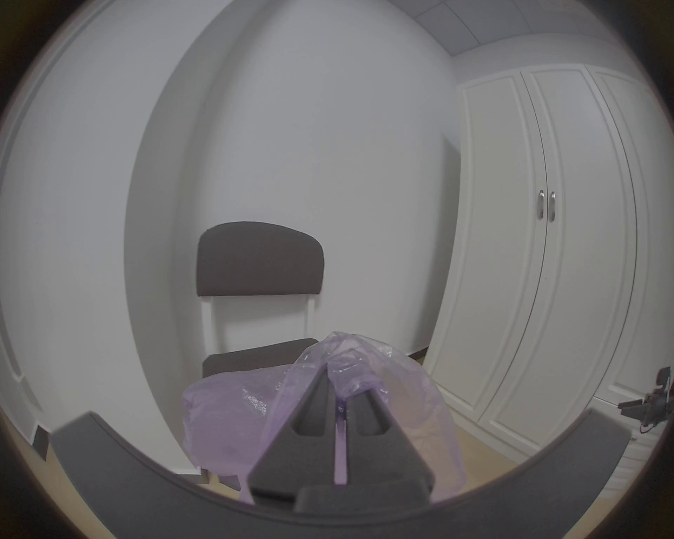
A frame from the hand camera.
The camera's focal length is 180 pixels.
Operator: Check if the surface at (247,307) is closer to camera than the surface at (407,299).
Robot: yes
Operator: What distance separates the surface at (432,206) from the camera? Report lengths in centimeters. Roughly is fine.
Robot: approximately 95cm
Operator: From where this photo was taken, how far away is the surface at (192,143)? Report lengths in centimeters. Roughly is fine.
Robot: approximately 37cm
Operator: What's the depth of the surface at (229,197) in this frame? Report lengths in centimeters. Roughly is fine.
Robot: approximately 47cm
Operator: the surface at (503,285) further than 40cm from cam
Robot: yes
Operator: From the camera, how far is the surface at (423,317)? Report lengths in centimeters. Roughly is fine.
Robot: approximately 112cm
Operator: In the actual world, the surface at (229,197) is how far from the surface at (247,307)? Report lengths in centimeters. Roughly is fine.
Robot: approximately 35cm
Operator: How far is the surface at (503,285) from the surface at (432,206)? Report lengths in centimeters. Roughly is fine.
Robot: approximately 59cm
